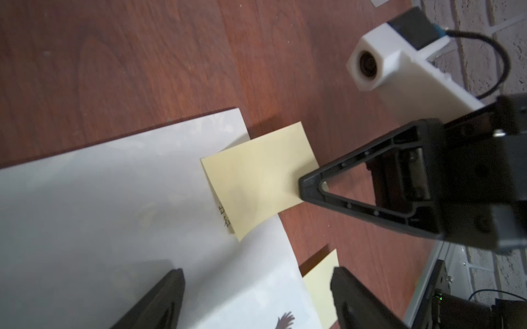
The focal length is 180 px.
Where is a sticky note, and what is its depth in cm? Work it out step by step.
Pixel: (256, 176)
Edge pixels: (250, 140), (279, 212)
Size in the image = √((279 − 250)² + (212 − 140)²) = 78 px
True size ≈ 5.5 cm
Depth = focal length × true size / size in the image = 180 × 5.5 / 78 = 12.7 cm
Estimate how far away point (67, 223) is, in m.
0.075
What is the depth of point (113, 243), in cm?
8.3
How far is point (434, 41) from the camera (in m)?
0.126
